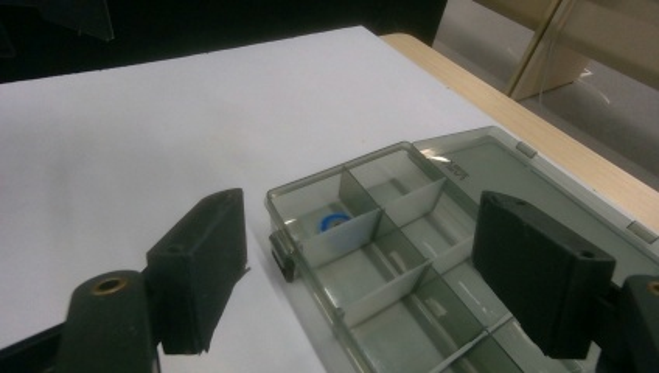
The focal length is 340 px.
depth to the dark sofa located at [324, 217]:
no dark sofa visible
distance camera to the box located at [311, 182]:
9.9 inches
the spot at [561, 322] distance from viewpoint:
2.6 inches
